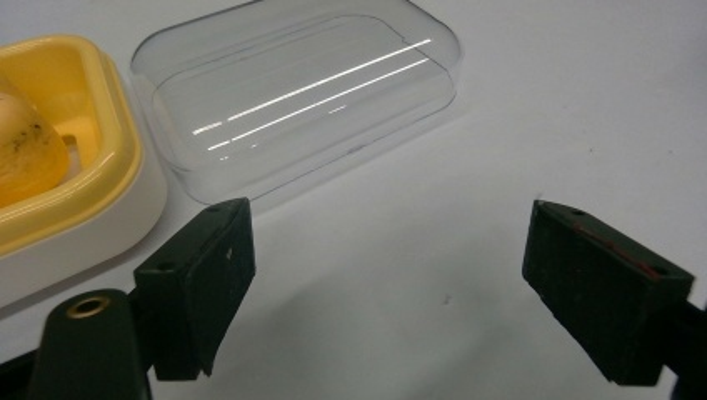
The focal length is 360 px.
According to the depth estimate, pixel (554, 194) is 232 mm from the camera.
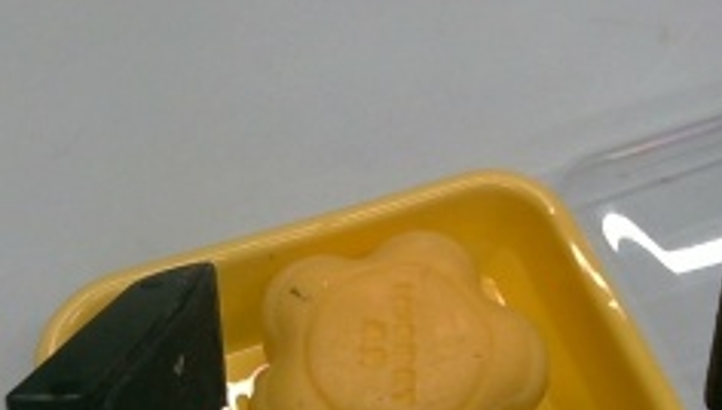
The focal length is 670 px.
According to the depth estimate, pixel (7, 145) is 329 mm from the camera.
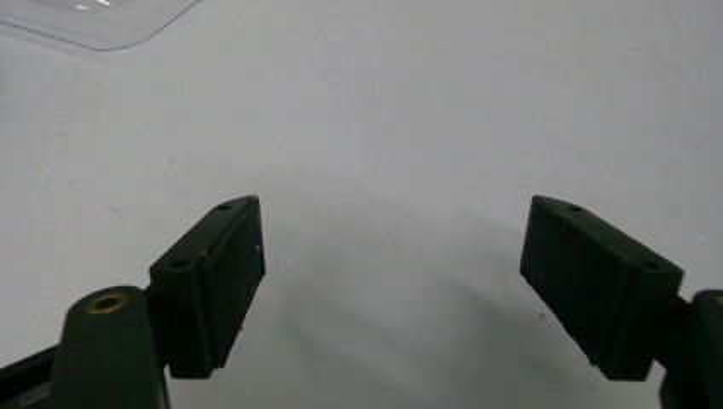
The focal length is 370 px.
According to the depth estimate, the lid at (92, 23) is 210 mm from the camera.
